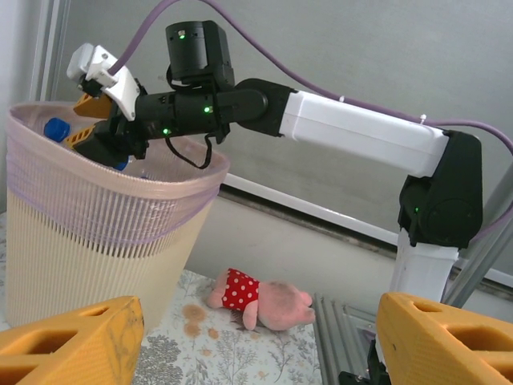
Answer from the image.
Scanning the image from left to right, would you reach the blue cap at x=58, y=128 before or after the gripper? before
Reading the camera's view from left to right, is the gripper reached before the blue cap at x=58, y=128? no
